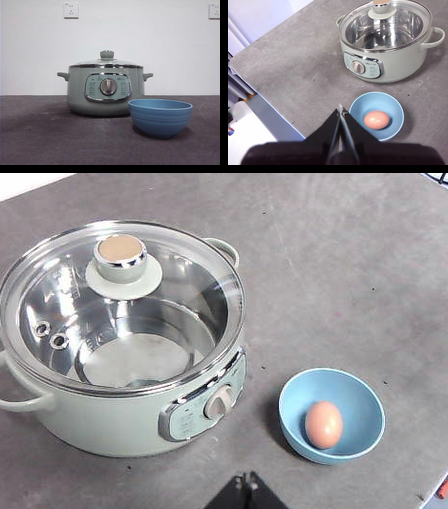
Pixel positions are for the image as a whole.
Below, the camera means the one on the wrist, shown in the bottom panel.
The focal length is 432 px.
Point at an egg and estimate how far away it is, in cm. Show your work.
Location: (324, 424)
Edge pixels: (305, 425), (342, 425)
Size in the image = 342 − 305 = 37 px
True size ≈ 4.2 cm
Depth = focal length × true size / size in the image = 432 × 4.2 / 37 = 49.0 cm
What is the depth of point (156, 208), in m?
0.752
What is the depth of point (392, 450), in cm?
52.5
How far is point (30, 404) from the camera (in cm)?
38.6
